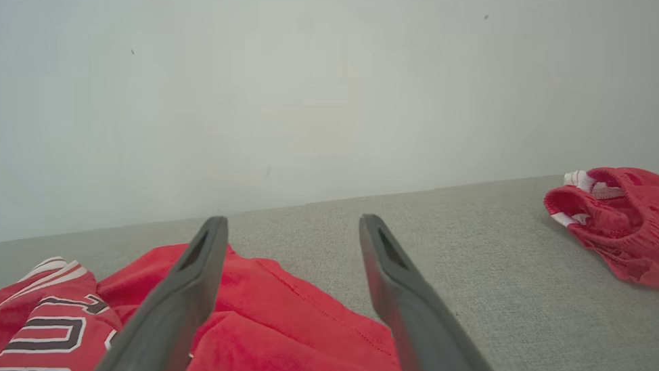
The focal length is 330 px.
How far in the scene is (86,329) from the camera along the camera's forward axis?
0.20 m

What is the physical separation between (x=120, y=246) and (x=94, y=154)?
32.3 centimetres

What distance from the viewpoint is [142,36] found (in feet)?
1.81

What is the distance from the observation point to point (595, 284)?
0.26 m

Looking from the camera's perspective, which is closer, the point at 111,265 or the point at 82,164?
the point at 111,265

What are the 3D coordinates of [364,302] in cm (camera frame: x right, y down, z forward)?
(2.8, 9.5, 26.5)

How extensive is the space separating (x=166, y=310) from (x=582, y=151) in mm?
736

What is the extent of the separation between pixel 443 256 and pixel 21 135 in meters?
0.80

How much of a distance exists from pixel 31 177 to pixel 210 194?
39.0 cm

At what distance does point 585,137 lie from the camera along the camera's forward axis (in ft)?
1.99

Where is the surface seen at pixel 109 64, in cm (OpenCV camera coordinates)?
(-38.7, -21.4, 56.7)

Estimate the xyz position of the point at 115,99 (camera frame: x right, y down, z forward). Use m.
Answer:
(-0.392, -0.158, 0.588)

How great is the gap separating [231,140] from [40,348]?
0.47m

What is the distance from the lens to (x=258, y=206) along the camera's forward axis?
0.66 m

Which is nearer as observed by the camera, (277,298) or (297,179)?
(277,298)

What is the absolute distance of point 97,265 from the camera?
0.36m

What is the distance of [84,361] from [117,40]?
0.56m

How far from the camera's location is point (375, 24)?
1.805 ft

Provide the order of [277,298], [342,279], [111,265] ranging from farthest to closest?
1. [111,265]
2. [342,279]
3. [277,298]

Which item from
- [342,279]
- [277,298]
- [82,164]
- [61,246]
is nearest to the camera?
[277,298]

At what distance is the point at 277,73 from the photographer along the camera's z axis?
22.59 inches

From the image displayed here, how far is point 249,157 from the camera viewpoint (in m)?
0.63
